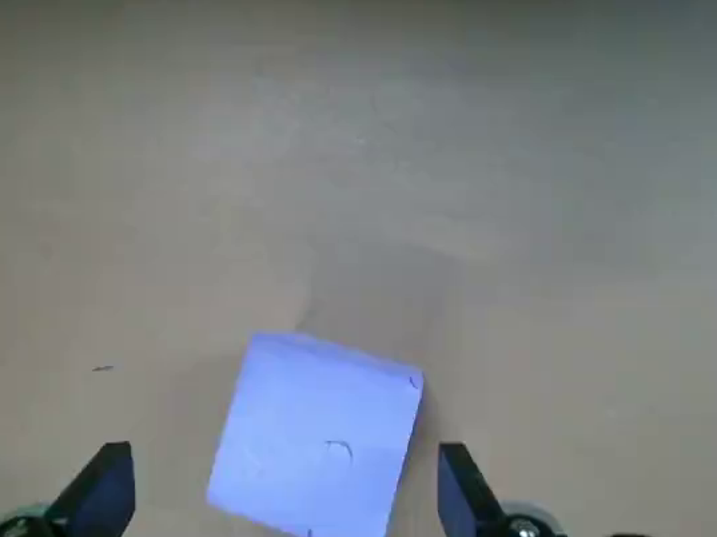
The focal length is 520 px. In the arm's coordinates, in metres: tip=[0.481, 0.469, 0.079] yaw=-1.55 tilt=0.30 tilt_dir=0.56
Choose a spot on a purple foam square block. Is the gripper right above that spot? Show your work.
Purple foam square block: pixel (319, 442)
Where the gripper would land: (301, 436)
Error right in the image ≈ 0.006 m
Error up in the image ≈ -0.001 m
Image right, in the arm's axes = (cos(yaw), sin(yaw)) = (cos(-1.55), sin(-1.55)) = (0.021, -1.000)
Image up, in the arm's axes = (-sin(yaw), cos(yaw)) = (1.000, 0.021)
Move = error right · image right + error up · image up = 0.006 · (0.021, -1.000) + (-0.001) · (1.000, 0.021) = (-0.001, -0.006) m
Target = tip + move = (0.481, 0.469) + (-0.001, -0.006) = (0.480, 0.463) m
Length of the move = √((-0.001)² + (-0.006)²) = 0.006 m
Lined up (within 0.02 m)? 0.006 < 0.02, so yes
